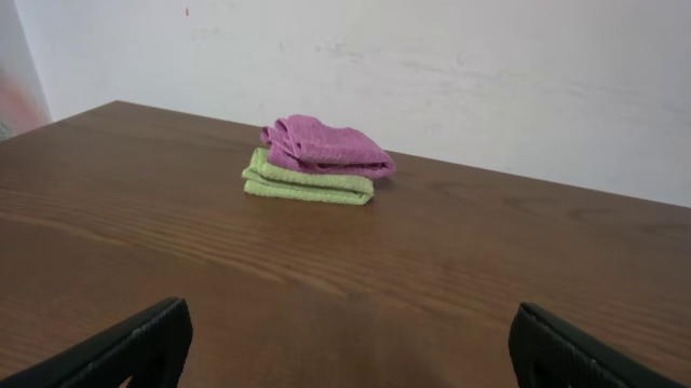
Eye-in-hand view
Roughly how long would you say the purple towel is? Roughly 0.17 m
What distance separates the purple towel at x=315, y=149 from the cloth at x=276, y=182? Roughly 0.07 m
